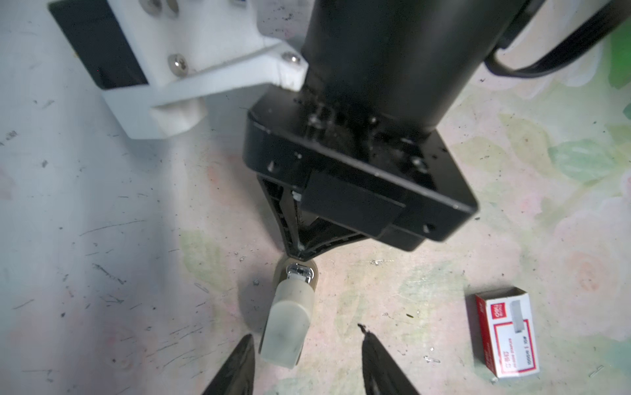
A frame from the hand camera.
The side offset from the fingertips to the beige stapler at pixel x=287, y=325 works out to 0.010 metres left.
Projected onto the approach axis, the distance from the fingertips to the beige stapler at pixel x=287, y=325 comes to 0.021 metres.
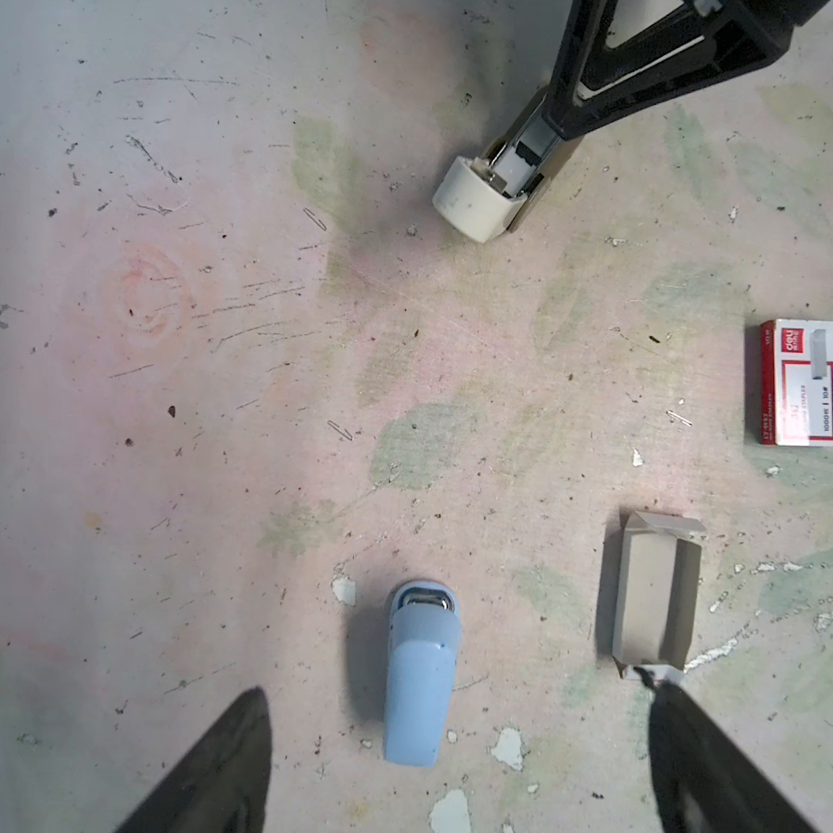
The side offset from the fingertips to the blue stapler works out to 0.012 metres left.
Projected onto the approach axis, the distance from the fingertips to the blue stapler comes to 0.071 metres.
